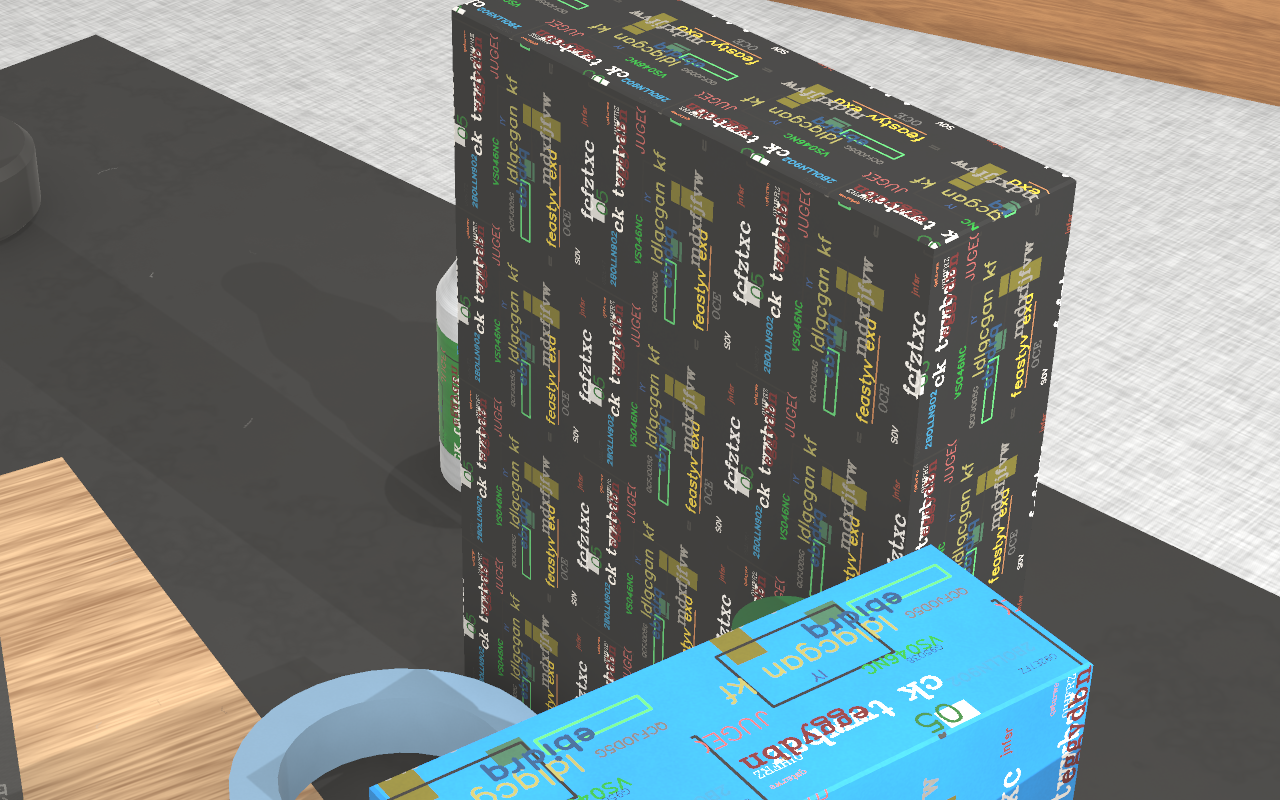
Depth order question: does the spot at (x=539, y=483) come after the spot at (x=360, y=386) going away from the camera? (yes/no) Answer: No.
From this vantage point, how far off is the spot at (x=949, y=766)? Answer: 58.2cm.
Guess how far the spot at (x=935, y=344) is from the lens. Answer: 64.8cm.
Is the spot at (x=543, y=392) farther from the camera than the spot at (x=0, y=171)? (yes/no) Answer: No.
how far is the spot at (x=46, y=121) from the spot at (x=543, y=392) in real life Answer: 55.6cm.
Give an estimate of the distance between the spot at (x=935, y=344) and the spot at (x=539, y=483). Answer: 19.2cm.
